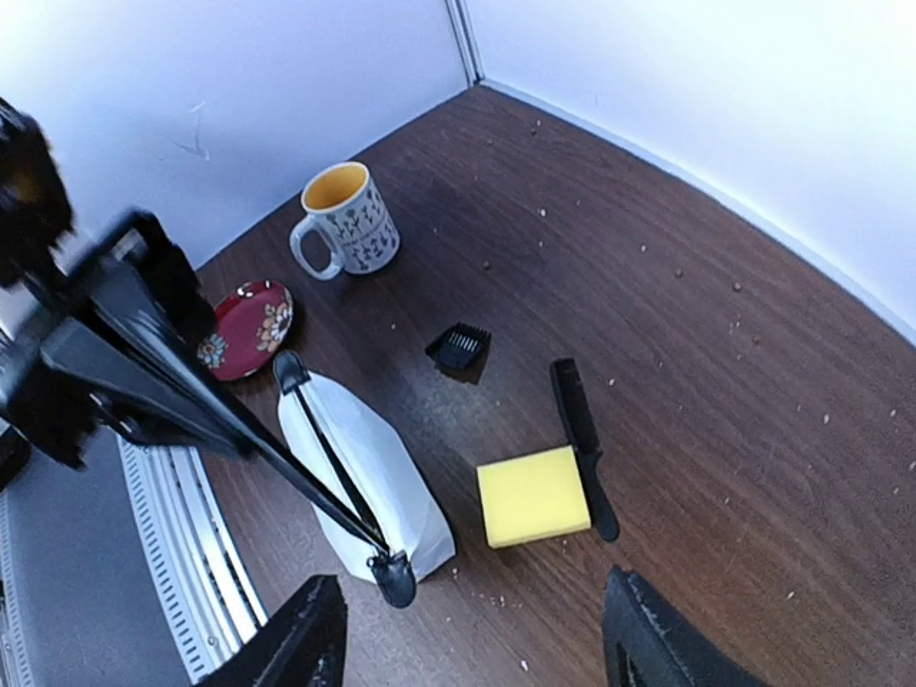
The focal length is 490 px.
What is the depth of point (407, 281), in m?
0.590
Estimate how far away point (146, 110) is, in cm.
56.4
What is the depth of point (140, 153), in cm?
59.8
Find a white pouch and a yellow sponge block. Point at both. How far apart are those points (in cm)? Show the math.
White pouch: pixel (367, 444), depth ≈ 38.1 cm
Yellow sponge block: pixel (533, 497), depth ≈ 38.6 cm
Gap in the image plane ≈ 14.3 cm
Depth gap = 38.6 − 38.1 = 0.5 cm
Distance = √(gap in the image plane² + depth gap²) = √(14.3² + 0.5²) = 14.3 cm
